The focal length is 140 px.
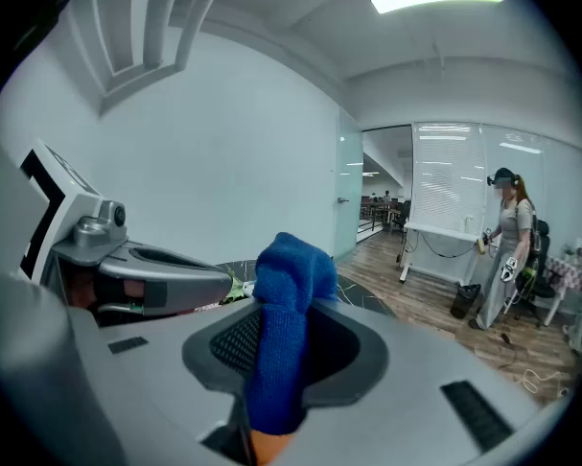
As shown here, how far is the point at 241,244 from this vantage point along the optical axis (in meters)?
1.19

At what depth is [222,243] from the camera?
42.61 inches

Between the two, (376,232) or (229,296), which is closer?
(229,296)

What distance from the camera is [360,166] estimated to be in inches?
89.91

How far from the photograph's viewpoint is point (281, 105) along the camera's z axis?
1.15 metres

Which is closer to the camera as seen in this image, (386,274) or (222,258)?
(222,258)

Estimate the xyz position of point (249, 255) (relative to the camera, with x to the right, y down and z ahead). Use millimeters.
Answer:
(-370, 203, 1262)

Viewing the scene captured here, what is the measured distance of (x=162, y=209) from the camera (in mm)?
759

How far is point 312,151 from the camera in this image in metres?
1.51

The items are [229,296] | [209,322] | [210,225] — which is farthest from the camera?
[210,225]

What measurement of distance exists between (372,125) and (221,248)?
284.2cm

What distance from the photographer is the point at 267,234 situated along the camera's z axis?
1339 mm

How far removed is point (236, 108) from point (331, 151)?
4.201 feet

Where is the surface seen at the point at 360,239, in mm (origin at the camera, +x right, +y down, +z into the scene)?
(1712, 156, 3338)

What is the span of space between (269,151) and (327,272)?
1.34 meters

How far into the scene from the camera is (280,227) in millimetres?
1431

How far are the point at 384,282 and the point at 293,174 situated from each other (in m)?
1.80
